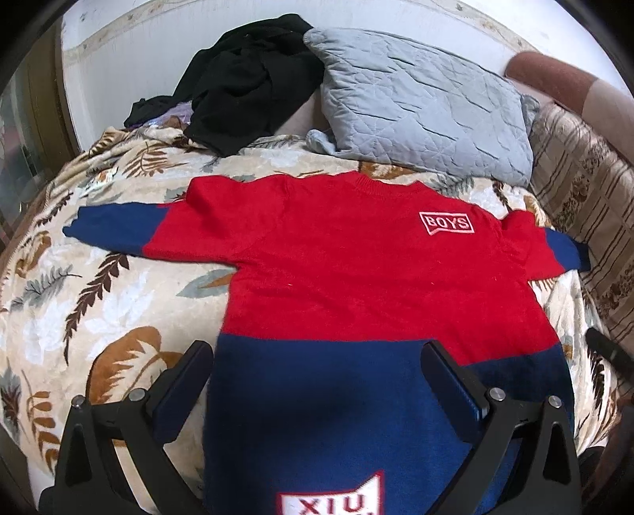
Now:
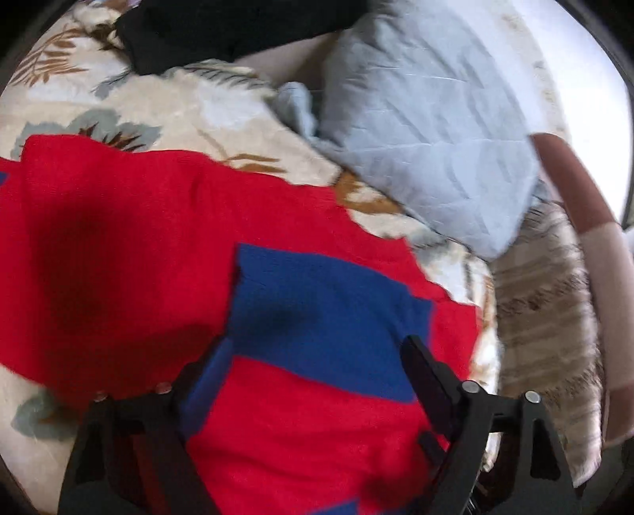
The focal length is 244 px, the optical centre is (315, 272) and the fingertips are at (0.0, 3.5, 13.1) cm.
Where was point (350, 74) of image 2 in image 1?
[335, 109]
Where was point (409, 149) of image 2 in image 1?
[389, 129]
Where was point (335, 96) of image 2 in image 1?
[335, 125]
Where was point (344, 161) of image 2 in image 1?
[357, 155]
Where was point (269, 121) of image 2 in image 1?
[308, 154]
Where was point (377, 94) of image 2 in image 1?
[352, 111]
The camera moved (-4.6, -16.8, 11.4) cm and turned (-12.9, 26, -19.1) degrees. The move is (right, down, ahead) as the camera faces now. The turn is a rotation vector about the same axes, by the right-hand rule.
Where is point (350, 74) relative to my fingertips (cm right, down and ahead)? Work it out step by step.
Match in image 1: (335, 109)
Lens distortion: too large to triangulate
Depth by eye ≈ 19.9 cm
Right of the camera ≈ 3.7 cm
Down from the camera ≈ -21.7 cm
Offset = (right, down, depth) − fingertips = (3.7, -21.7, 19.9) − (0.0, 3.5, 13.1) = (3.7, -25.2, 6.8) cm
Between the fingers? no
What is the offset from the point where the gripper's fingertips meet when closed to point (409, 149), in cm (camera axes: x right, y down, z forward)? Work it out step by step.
Match in image 1: (389, 129)
Lens distortion: too large to triangulate
Depth by eye ≈ 23.7 cm
Right of the camera ≈ 10.6 cm
Down from the camera ≈ -14.0 cm
Offset = (right, down, depth) − fingertips = (10.6, -14.0, 23.7) − (0.0, 3.5, 13.1) = (10.6, -17.5, 10.6) cm
Between the fingers? no
